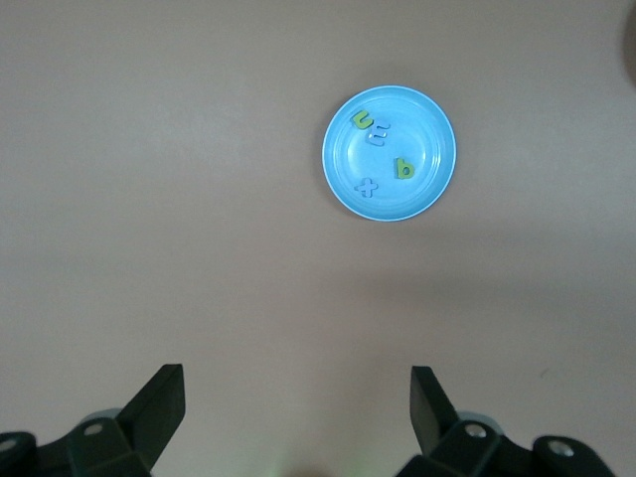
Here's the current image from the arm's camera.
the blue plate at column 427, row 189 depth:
59.5 cm
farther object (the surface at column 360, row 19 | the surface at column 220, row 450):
the surface at column 220, row 450
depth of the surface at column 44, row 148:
61.1 cm
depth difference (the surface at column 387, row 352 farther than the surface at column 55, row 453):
55.6 cm
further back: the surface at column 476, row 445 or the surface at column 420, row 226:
the surface at column 420, row 226
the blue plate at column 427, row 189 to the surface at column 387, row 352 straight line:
28.2 cm
